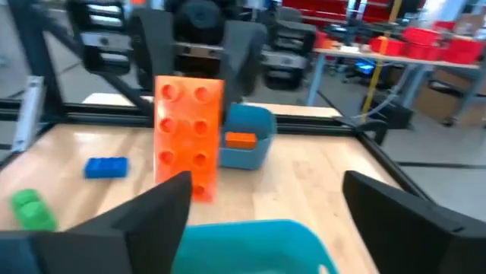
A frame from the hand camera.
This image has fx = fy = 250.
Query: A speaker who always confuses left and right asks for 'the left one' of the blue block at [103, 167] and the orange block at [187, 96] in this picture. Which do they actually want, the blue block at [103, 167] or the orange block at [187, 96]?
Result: The orange block.
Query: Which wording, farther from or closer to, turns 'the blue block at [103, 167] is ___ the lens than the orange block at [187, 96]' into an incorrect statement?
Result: Closer to.
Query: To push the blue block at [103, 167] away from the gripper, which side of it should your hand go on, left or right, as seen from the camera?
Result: Right.
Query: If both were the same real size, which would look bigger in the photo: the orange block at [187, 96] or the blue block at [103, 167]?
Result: The orange block.
